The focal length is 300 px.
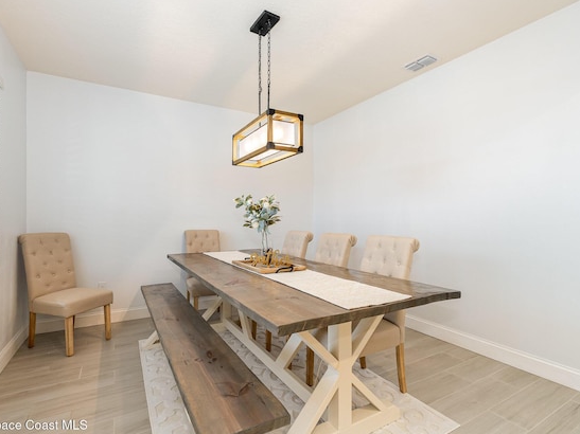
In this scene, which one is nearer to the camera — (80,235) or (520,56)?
(520,56)

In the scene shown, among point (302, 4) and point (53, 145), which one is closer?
point (302, 4)

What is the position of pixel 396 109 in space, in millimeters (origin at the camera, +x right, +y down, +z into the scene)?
(1186, -1206, 3435)

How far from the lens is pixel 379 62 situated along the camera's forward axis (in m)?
2.90

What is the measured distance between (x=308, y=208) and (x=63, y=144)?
3143 millimetres

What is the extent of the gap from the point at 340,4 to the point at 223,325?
114 inches

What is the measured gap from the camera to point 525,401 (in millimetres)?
1918

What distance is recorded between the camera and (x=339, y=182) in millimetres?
4255

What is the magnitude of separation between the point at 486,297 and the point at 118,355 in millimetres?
3126

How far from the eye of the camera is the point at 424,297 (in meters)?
1.52

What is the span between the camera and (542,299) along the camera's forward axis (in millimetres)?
2286

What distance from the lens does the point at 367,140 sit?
383 cm

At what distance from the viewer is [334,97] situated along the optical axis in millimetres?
3713

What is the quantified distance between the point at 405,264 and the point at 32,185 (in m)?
3.47

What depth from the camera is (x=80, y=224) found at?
3.13 m

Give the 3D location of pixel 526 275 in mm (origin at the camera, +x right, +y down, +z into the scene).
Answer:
(1814, 453, 2369)

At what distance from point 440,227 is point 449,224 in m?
0.09

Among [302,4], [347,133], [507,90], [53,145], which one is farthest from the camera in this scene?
[347,133]

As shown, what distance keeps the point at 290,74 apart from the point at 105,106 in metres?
2.04

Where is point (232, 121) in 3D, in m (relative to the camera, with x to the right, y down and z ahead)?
(-0.77, -1.28, 4.02)

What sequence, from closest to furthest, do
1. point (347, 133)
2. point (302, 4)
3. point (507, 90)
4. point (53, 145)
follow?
1. point (302, 4)
2. point (507, 90)
3. point (53, 145)
4. point (347, 133)

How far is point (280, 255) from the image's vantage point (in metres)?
2.95
